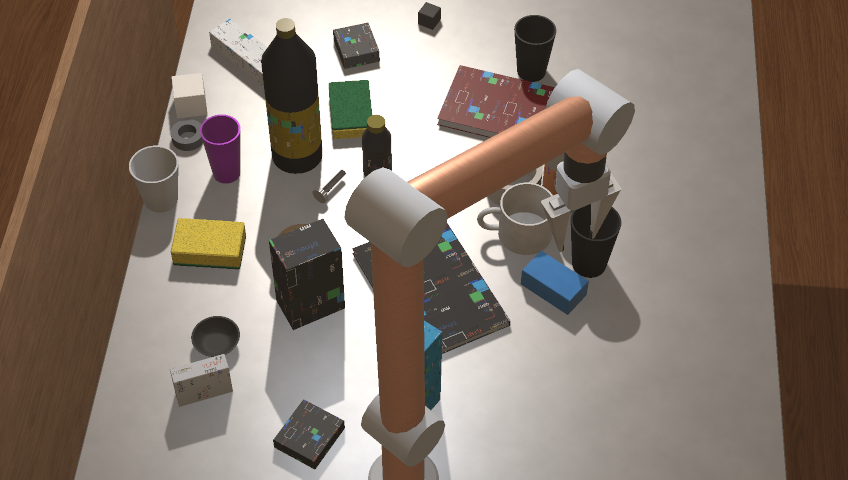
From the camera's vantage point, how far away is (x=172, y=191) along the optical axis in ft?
8.136

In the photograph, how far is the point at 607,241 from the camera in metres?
2.346

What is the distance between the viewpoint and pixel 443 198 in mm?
1690

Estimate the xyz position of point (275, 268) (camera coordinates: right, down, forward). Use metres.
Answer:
(-0.229, 0.044, 2.311)

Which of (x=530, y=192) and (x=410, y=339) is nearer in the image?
(x=410, y=339)

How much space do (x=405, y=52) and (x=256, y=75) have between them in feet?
0.910

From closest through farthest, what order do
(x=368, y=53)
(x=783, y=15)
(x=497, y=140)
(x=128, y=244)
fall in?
(x=497, y=140) < (x=368, y=53) < (x=128, y=244) < (x=783, y=15)

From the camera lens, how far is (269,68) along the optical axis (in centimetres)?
238.4

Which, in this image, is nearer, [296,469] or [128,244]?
[296,469]

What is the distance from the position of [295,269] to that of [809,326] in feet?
4.929

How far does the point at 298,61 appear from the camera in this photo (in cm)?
237.4

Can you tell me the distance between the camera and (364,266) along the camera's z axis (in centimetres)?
243.0

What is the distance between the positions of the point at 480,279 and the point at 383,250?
0.765 meters

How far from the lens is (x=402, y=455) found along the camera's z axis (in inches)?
79.47

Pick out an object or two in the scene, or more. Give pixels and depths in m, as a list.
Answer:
- cup (156, 177): 2.526 m
- box (356, 45): 2.713 m

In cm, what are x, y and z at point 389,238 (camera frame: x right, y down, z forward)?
(-3.8, -0.2, 163.9)

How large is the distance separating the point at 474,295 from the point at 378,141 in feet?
1.011

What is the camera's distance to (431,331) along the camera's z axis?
2146 millimetres
